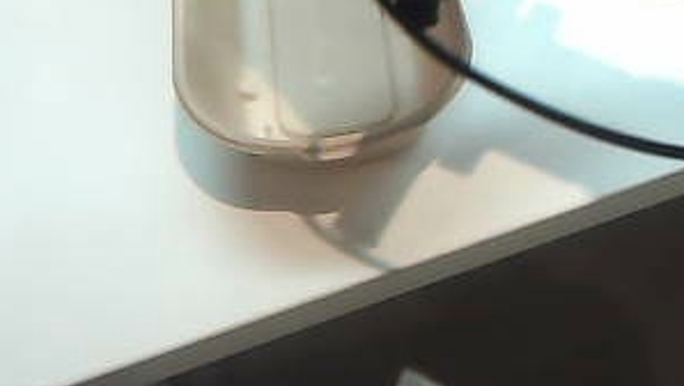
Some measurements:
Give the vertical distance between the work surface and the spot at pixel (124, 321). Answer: approximately 0.0 centimeters
